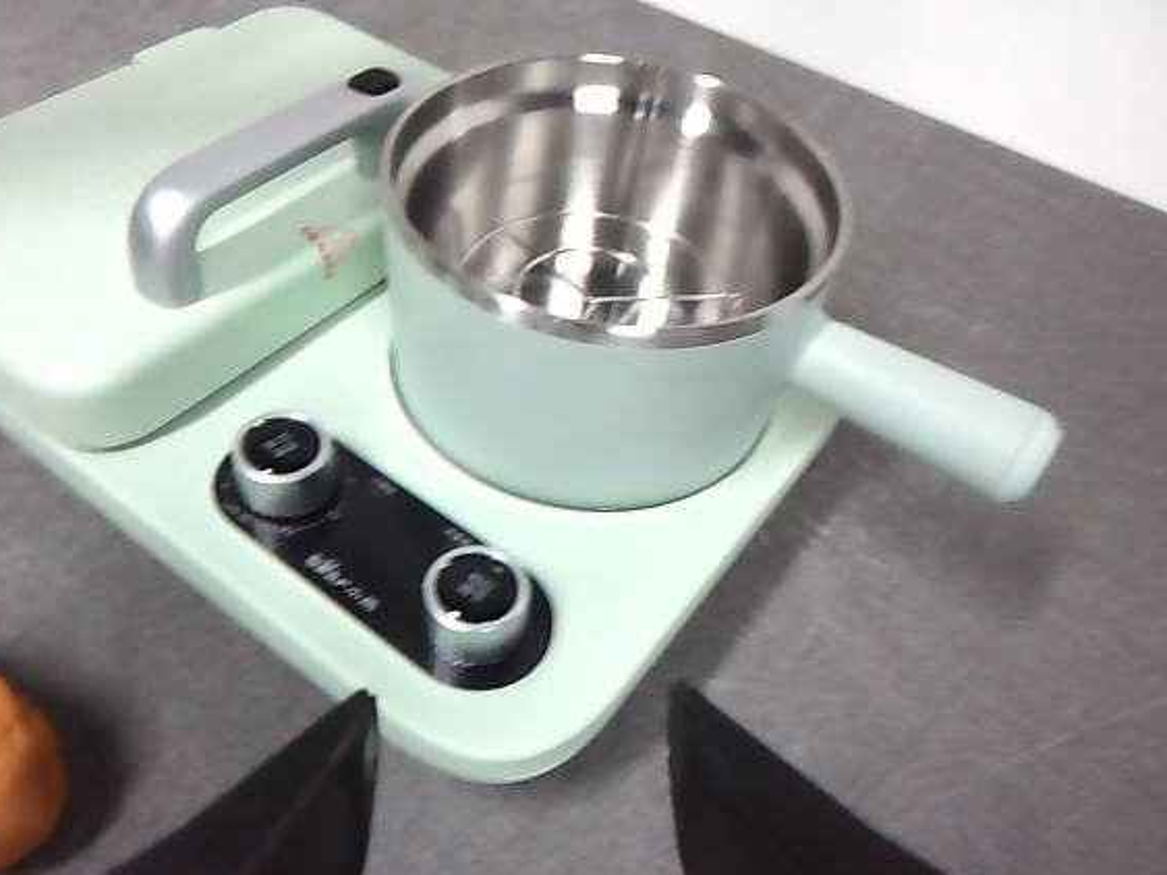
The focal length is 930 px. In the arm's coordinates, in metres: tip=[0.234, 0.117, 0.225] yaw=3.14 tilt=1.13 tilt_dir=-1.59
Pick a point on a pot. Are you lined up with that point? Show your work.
Pot: at (610, 280)
Going straight down, the gripper lands: below the image
Offset right in the image ≈ 0.039 m
Offset up in the image ≈ 0.248 m
Image right, in the arm's axes = (cos(yaw), sin(yaw)) = (cos(3.14), sin(3.14)) = (-1.000, 0.002)
Image up, in the arm's axes = (-sin(yaw), cos(yaw)) = (-0.002, -1.000)
Move = offset right × image right + offset up × image up = 0.039 × (-1.000, 0.002) + 0.248 × (-0.002, -1.000) = (-0.039, -0.248) m
Target = tip + move = (0.234, 0.117) + (-0.039, -0.248) = (0.195, -0.131) m
Length of the move = √((-0.039)² + (-0.248)²) = 0.251 m
Lined up (within 0.02 m)? 0.251 ≥ 0.02, so no
